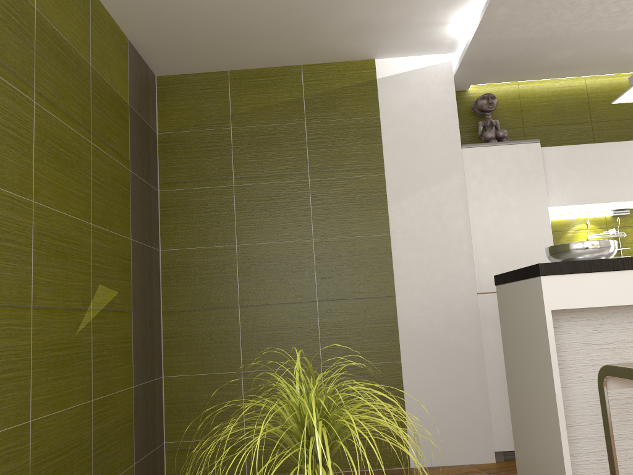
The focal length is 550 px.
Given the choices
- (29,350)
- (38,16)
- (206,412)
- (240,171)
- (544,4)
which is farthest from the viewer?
(240,171)

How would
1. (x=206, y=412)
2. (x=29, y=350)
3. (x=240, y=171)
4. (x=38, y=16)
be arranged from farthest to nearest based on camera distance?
1. (x=240, y=171)
2. (x=206, y=412)
3. (x=38, y=16)
4. (x=29, y=350)

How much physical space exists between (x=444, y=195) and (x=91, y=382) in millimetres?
2434

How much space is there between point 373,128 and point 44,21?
6.99 ft

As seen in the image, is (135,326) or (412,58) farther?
(412,58)

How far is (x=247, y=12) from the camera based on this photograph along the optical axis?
319 cm

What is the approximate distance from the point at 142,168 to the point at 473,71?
2425 millimetres

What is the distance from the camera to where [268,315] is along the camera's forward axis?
364cm

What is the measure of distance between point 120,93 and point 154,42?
1.57 ft

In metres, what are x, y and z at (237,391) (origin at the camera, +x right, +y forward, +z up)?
(-0.52, 3.57, -1.00)

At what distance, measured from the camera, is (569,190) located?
3824mm

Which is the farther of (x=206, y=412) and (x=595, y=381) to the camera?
(x=206, y=412)

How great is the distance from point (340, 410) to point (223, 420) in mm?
2414

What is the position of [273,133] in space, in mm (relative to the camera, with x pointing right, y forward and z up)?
(-299, 3817, 721)

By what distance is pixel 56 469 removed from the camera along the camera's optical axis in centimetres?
220

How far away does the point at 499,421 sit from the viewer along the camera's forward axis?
137 inches

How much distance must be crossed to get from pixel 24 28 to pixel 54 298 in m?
1.09

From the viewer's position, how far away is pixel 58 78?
2449 mm

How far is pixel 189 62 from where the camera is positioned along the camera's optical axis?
3747 millimetres

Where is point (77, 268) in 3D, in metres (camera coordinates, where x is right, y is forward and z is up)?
(-1.09, 2.50, -0.14)

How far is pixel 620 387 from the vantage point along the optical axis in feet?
6.47

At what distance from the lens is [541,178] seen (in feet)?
12.2

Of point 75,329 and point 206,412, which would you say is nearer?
point 75,329
